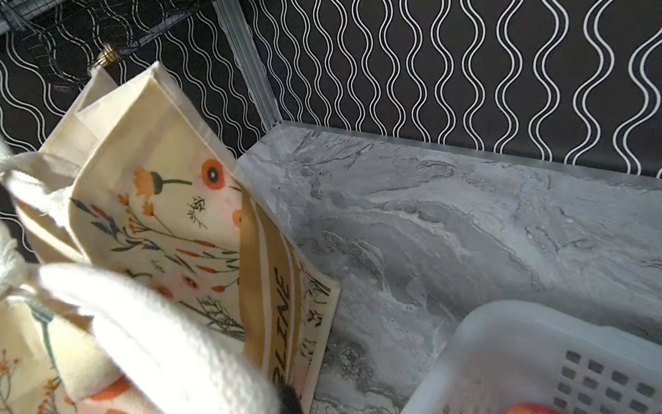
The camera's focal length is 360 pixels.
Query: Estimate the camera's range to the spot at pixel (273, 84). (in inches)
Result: Looks like 32 in.
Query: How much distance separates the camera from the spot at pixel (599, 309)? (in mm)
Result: Close to 364 mm.
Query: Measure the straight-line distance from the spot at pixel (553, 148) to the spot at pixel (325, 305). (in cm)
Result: Looks like 36 cm.
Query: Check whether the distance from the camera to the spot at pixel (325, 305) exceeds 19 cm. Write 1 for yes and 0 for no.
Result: 1
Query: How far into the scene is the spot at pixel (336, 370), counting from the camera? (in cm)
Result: It's roughly 37 cm from the lens.
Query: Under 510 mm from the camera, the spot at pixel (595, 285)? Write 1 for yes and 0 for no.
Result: 1
